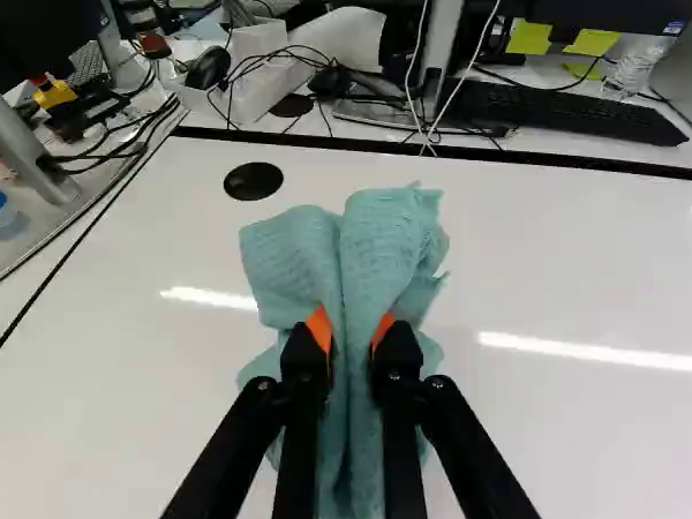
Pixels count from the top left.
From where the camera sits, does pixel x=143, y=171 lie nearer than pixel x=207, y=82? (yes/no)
Yes.
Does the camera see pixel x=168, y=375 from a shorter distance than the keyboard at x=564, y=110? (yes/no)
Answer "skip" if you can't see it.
Yes.
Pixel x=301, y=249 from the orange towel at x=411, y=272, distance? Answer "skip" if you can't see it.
skip
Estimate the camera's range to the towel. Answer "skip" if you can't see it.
Around 6.4 inches.
